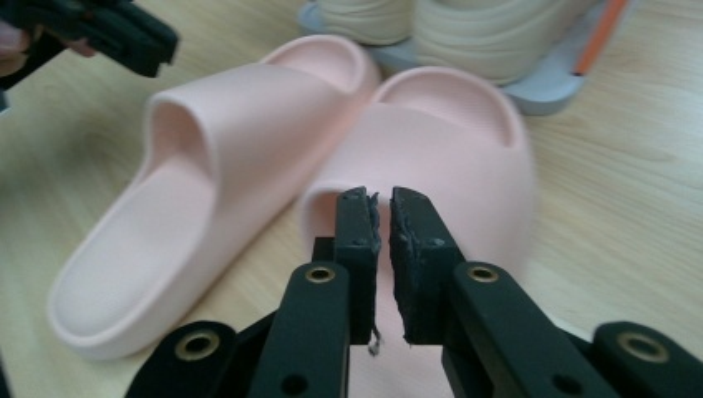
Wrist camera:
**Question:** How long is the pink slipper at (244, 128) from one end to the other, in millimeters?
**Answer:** It comes to about 245 millimeters.

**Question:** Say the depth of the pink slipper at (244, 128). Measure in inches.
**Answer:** 7.3 inches, roughly.

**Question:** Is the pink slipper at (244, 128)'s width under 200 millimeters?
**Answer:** Yep

